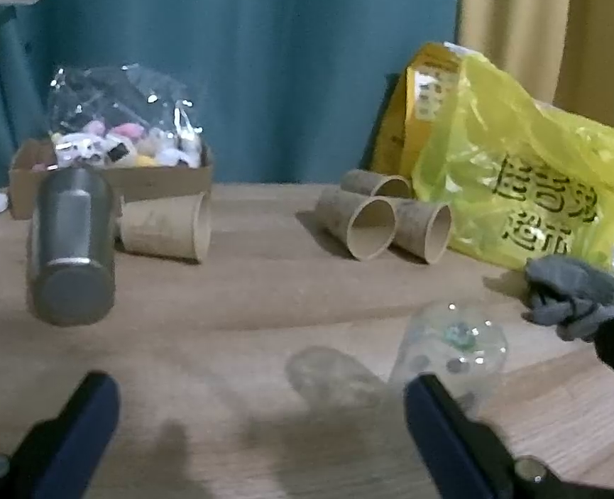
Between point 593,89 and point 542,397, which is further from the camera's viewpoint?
point 593,89

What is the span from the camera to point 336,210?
0.504 meters

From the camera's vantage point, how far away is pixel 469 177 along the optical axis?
1.793 feet

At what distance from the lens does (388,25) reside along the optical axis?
601 mm

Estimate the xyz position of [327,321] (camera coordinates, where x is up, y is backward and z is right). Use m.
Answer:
(-0.065, -0.391, 0.019)

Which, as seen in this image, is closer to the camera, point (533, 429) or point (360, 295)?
point (533, 429)

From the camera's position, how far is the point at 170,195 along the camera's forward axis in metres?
0.518

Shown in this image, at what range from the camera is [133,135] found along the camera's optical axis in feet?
1.659

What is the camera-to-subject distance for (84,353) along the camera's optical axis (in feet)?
0.978

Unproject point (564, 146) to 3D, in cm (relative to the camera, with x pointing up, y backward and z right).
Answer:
(12.9, -46.4, 32.2)

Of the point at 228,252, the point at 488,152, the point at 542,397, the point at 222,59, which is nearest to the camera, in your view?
the point at 542,397

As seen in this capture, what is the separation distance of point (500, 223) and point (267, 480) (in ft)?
1.452

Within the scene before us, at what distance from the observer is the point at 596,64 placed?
2.204 ft

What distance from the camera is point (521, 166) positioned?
537 mm

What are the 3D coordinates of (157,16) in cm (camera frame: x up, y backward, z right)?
(31.6, -50.3, -19.1)

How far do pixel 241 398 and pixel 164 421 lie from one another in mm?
58

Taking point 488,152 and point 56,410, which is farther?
point 488,152

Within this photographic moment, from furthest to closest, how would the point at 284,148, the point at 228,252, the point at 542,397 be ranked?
1. the point at 284,148
2. the point at 228,252
3. the point at 542,397

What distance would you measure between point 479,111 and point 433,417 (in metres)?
0.509

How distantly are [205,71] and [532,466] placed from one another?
24.49 inches

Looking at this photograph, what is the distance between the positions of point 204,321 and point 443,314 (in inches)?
8.08

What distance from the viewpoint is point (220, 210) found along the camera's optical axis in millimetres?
569

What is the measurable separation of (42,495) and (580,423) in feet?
1.295
